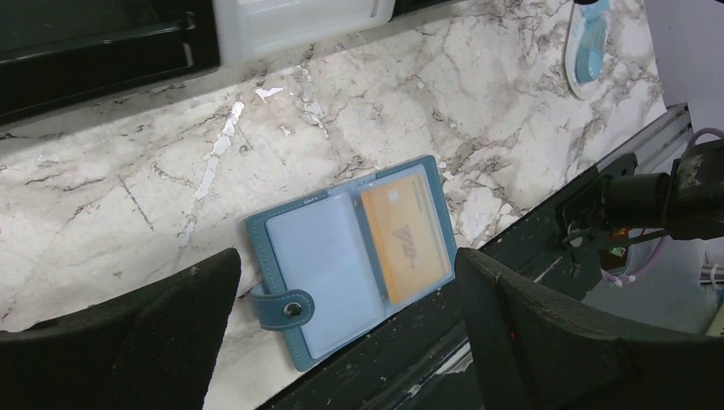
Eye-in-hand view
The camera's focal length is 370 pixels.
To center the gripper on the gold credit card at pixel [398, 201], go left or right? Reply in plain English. right
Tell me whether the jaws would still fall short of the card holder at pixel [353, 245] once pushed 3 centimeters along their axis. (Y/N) Y
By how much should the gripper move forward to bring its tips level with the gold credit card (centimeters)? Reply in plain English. Close to 9.8 centimeters.
